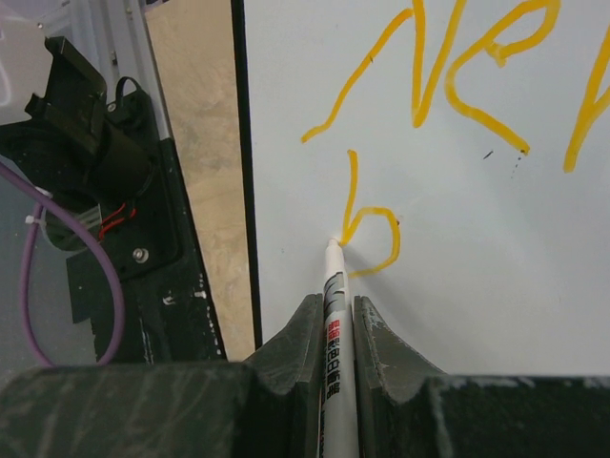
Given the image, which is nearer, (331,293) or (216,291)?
(331,293)

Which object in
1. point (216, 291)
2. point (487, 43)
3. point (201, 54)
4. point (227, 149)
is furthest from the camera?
point (201, 54)

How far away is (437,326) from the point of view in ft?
0.571

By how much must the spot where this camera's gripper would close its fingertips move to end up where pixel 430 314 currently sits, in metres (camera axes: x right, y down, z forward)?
(0.041, 0.008, 0.026)

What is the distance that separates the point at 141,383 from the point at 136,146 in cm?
39.3

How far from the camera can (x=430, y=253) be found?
0.522 feet

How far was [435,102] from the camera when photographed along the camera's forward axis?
0.131m

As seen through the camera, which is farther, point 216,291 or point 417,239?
point 216,291

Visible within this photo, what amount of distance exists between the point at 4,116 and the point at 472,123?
0.271 m

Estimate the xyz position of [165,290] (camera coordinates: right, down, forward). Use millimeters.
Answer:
(-119, 53, 368)

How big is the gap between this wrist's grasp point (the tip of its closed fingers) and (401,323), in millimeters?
49

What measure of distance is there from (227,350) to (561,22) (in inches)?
12.16

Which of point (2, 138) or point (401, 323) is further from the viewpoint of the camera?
point (2, 138)

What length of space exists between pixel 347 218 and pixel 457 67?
7.0 centimetres

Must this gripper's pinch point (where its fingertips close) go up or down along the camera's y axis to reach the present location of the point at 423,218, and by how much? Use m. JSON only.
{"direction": "up", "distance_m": 0.032}

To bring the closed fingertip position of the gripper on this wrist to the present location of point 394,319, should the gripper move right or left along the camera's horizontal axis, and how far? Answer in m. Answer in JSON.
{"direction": "right", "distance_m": 0.027}

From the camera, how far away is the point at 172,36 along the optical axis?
0.478 meters

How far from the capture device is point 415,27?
0.124 meters

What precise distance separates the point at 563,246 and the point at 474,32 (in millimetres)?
77

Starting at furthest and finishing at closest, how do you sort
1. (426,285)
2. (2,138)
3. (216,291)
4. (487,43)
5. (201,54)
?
(201,54), (216,291), (2,138), (426,285), (487,43)

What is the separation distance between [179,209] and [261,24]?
0.886 ft

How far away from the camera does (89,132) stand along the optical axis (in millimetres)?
310

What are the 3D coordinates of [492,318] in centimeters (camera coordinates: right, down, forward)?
(7.6, 3.6, 16.0)

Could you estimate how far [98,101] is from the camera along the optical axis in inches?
12.70

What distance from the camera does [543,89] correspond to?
11.5 centimetres

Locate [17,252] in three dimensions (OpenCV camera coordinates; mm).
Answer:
(-283, 23, 437)

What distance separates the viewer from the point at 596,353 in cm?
14.6
